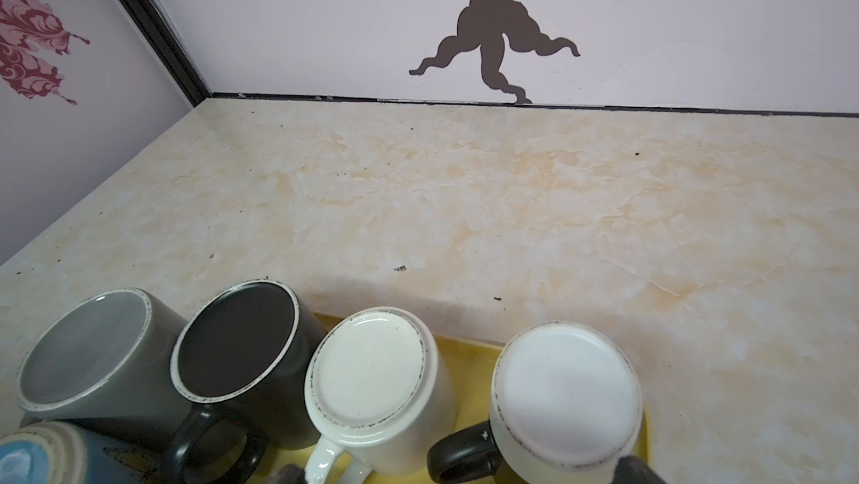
Query: Would it be a mistake to describe the black mug at (x=248, y=342) as being to the right of the grey mug at (x=92, y=378) in this photo?
Options: no | yes
Result: no
Query: If the grey mug at (x=92, y=378) and the black mug at (x=248, y=342) were packed in a box in reverse order from how the photo shows them, which side would the grey mug at (x=92, y=378) be on, left or right?
Options: left | right
Result: right
